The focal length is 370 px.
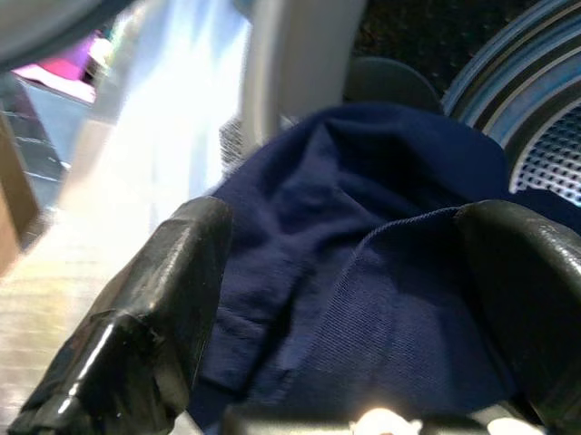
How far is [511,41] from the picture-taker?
18.89 inches

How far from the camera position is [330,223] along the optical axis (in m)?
0.118

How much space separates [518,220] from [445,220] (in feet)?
0.084

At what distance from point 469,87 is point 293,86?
431mm

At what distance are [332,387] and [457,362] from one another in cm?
3.3

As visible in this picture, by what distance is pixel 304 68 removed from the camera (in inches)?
7.57

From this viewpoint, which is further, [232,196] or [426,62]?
[426,62]

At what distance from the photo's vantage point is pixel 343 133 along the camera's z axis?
0.125 meters

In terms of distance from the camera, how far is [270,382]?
10.2 centimetres

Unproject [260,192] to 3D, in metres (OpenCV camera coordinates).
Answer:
(-0.010, -0.006, 0.118)

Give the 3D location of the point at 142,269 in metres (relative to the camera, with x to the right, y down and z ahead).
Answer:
(-0.025, 0.010, 0.062)

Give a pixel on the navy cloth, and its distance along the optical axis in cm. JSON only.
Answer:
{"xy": [381, 273], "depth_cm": 10.1}

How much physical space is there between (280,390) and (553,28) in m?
0.571

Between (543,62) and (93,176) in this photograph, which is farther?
(543,62)

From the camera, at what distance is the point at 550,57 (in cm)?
48.9

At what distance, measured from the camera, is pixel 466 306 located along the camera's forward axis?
97 mm

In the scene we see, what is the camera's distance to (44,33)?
0.603 feet

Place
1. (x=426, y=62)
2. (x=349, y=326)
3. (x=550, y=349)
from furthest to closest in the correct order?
(x=426, y=62), (x=349, y=326), (x=550, y=349)
